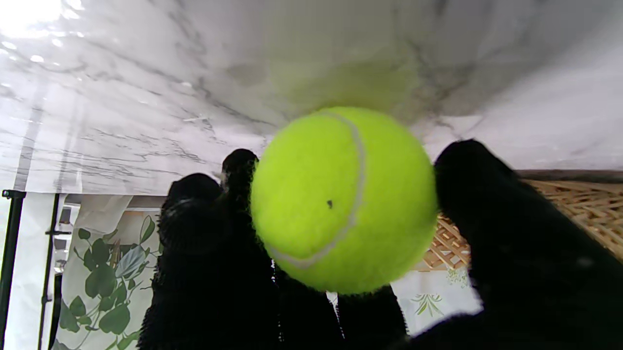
**Question:** From this vantage point, how far off is the point at (x=487, y=52)?
(A) 134 mm (B) 64 mm (C) 281 mm
**Answer:** B

**Question:** depth from camera for the point at (x=15, y=47)
(A) 66 mm (B) 134 mm (C) 271 mm (D) 548 mm
**Answer:** A

**Question:** What's the camera's distance to the point at (x=371, y=254)?
(A) 38 mm (B) 71 mm
**Answer:** B

**Question:** camera to the point at (x=81, y=298) distance pls
(A) 641 mm (B) 1332 mm
**Answer:** A

